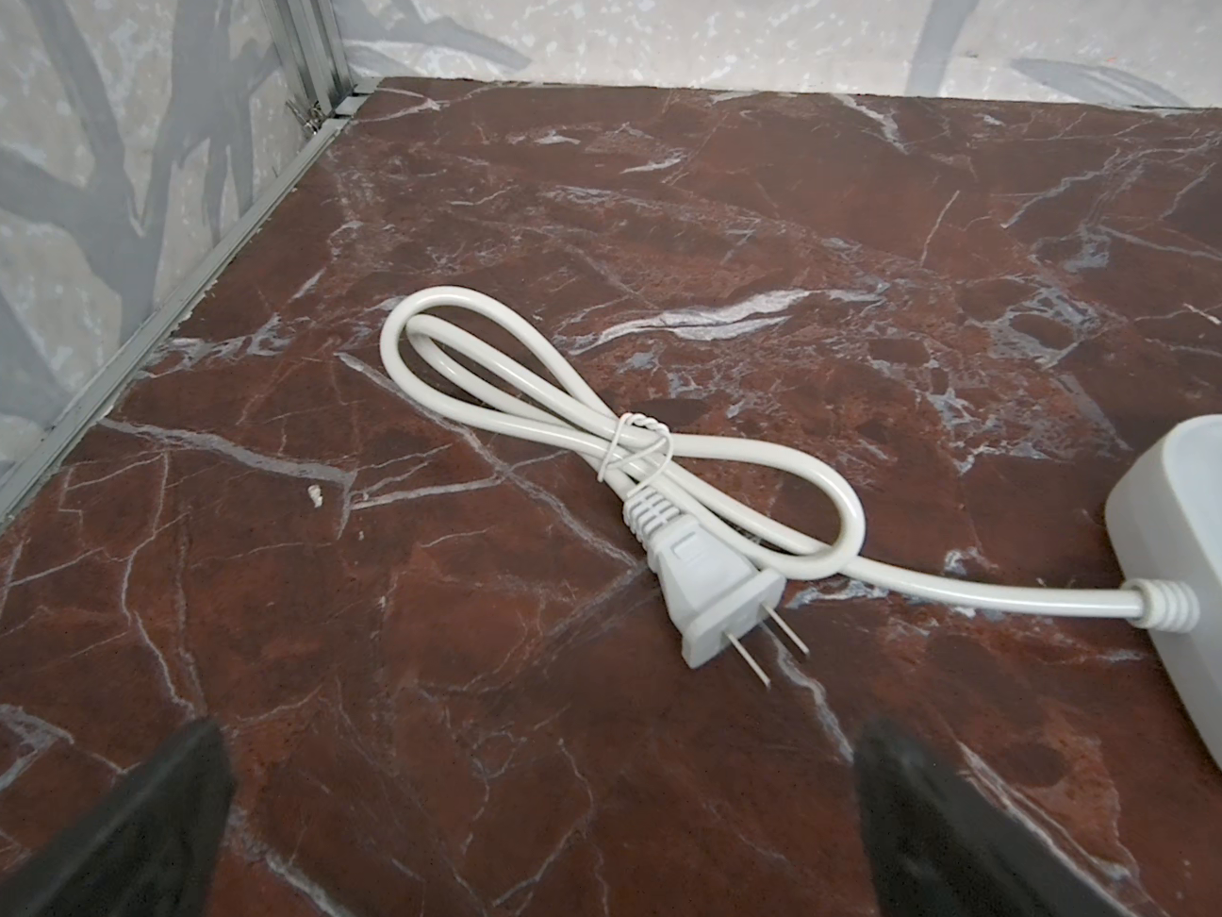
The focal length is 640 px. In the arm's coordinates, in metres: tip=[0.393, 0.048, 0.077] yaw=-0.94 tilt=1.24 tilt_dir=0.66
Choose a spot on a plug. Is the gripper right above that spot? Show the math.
Plug: pixel (718, 596)
Going straight down, the gripper lands at: (560, 862)
Offset right in the picture: about 0.043 m
Offset up in the picture: about 0.049 m
Picture right, in the arm's axes = (cos(yaw), sin(yaw)) = (cos(-0.94), sin(-0.94)) = (0.590, -0.808)
Picture up, in the arm's axes = (-sin(yaw), cos(yaw)) = (0.808, 0.590)
Move = offset right * picture right + offset up * picture up = 0.043 * (0.590, -0.808) + 0.049 * (0.808, 0.590) = (0.065, -0.006) m
Goal = tip + move = (0.393, 0.048) + (0.065, -0.006) = (0.458, 0.042) m
Length of the move = sqrt(0.065^2 + (-0.006)^2) = 0.065 m
Lined up (within 0.02 m)? 0.065 >= 0.02, so no
